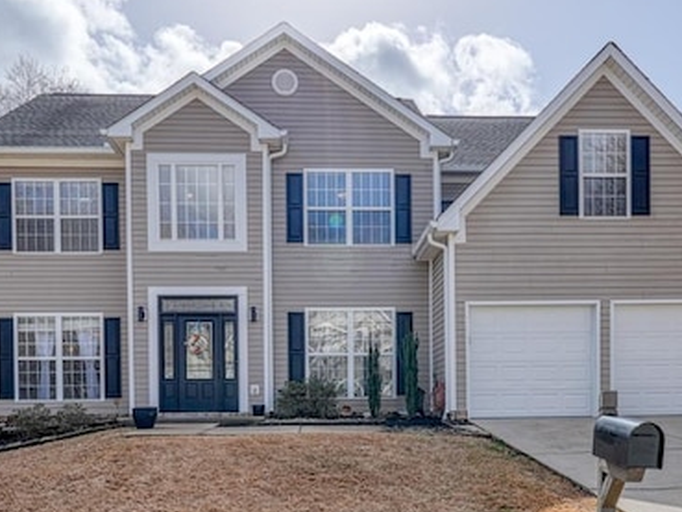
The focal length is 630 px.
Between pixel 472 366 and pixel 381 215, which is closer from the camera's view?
pixel 472 366

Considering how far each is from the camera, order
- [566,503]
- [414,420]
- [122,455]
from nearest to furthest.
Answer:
[566,503] → [122,455] → [414,420]

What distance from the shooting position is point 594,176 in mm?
12139

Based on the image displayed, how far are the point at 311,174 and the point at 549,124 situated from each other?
193 inches

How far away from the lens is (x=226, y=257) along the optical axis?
12.8 m

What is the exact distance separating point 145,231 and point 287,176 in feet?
10.5

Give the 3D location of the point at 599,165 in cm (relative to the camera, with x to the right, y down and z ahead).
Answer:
(496, -173, 1219)

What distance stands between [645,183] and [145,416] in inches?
415

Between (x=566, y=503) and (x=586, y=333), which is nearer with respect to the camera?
(x=566, y=503)

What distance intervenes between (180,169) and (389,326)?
5490mm

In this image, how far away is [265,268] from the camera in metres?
12.9

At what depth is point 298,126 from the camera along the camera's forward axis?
13700 millimetres

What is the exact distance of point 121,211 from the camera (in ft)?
44.1

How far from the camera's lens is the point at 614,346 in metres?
11.8

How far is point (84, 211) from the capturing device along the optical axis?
1348 cm

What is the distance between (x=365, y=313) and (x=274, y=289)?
2.02 metres

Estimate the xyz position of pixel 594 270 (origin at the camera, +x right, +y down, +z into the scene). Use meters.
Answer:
(4.78, 0.29, 11.91)

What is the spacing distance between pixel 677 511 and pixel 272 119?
10.6 meters

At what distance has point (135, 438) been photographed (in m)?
9.27

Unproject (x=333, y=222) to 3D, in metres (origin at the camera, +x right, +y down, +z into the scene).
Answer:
(-0.16, -0.71, 13.58)

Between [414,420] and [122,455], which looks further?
[414,420]

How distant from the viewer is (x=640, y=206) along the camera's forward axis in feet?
39.8

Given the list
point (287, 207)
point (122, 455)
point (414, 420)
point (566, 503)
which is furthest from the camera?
point (287, 207)
